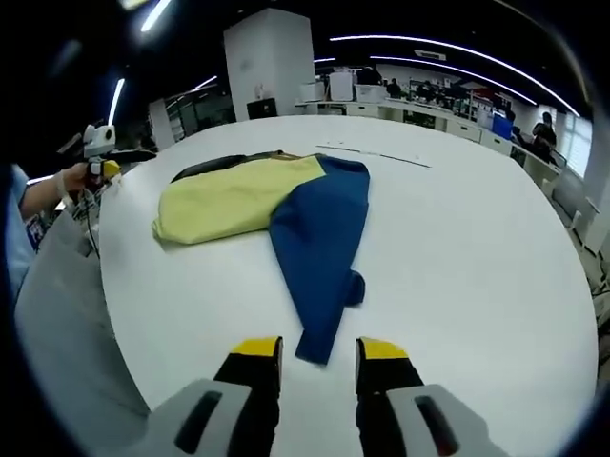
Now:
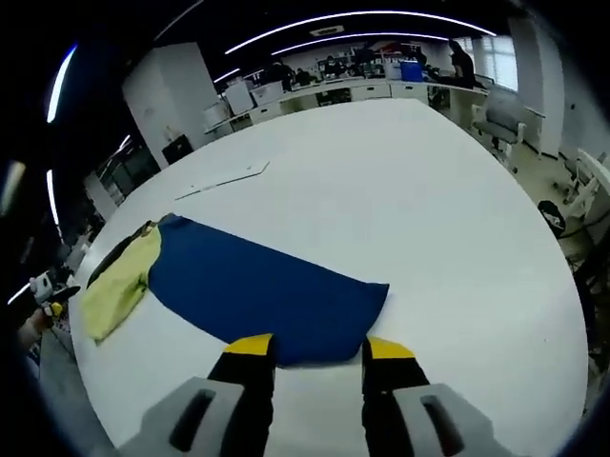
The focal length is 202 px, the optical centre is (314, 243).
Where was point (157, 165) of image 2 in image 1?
[234, 116]
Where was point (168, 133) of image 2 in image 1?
[259, 91]
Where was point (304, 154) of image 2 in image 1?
[461, 169]
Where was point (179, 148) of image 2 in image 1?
[265, 108]
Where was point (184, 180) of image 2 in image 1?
[316, 134]
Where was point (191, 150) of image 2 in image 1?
[276, 115]
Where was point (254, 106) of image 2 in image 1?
[353, 99]
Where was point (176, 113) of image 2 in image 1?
[274, 76]
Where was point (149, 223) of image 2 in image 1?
[280, 152]
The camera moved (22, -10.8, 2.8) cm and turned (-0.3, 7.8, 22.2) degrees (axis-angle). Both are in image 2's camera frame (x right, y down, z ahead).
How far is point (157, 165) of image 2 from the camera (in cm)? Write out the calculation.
Same point in image 1: (234, 116)
Lens distortion: too large to triangulate
Depth ~ 242.2 cm
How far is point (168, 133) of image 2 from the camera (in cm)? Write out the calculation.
Same point in image 1: (259, 91)
Lens distortion: too large to triangulate
Depth ~ 194.1 cm
